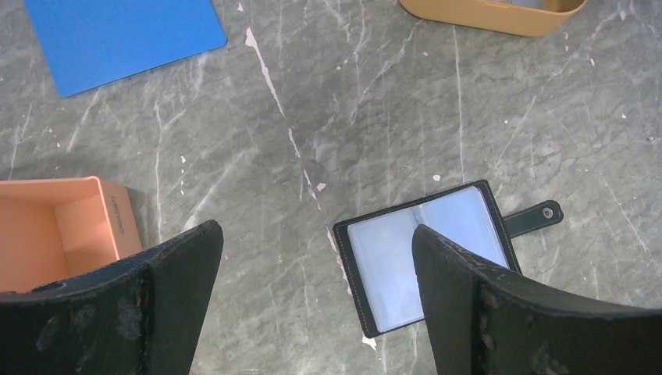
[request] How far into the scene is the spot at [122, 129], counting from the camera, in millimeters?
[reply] 308
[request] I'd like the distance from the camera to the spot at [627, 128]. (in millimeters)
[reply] 354
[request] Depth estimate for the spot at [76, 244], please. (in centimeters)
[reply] 28.5
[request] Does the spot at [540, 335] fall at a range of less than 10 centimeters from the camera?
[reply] yes
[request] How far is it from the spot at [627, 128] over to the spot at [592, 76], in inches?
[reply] 2.6
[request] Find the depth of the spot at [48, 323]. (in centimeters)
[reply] 5.7
